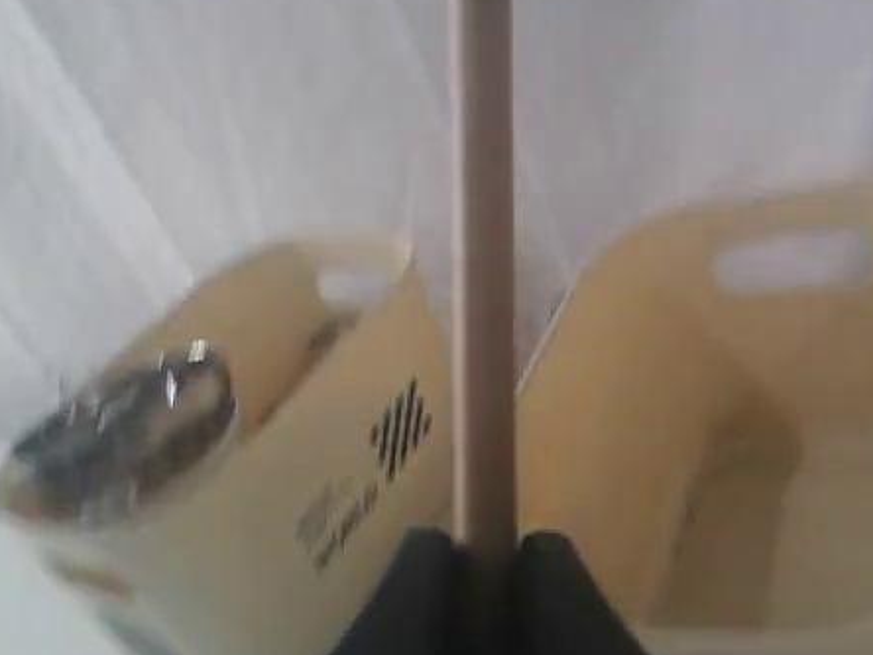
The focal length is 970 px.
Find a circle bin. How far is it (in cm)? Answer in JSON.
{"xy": [231, 583], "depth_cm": 44.7}
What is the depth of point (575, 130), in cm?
55.1
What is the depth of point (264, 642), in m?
0.47
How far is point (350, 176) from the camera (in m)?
0.63
